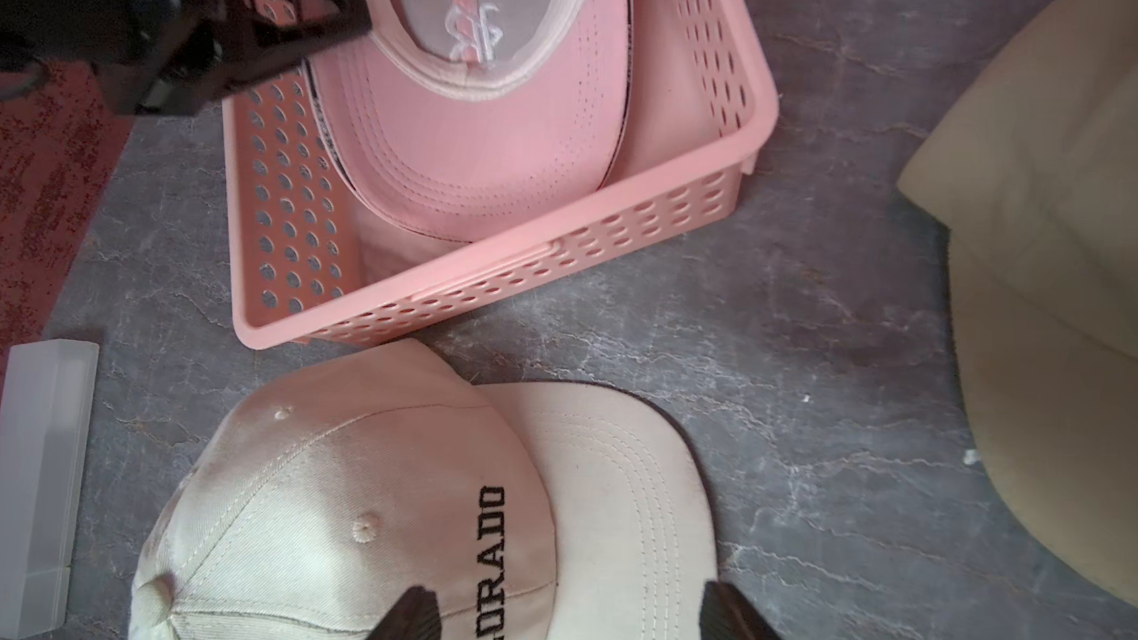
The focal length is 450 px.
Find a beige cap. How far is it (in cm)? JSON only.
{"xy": [1058, 170], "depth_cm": 15.4}
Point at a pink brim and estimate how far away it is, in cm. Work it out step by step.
Location: (455, 167)
Opposite edges: (337, 163), (628, 79)
Size in pixels = sqrt((628 - 337)^2 + (163 - 79)^2) = 303 px
True size: about 16.4 cm
Distance from the camera = focal length * true size / size in pixels = 450 * 16.4 / 303 = 24.4 cm
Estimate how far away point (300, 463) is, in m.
0.164
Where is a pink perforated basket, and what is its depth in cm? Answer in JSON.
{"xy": [318, 280], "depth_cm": 26.5}
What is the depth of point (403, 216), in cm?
26.3
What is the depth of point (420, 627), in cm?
8.3
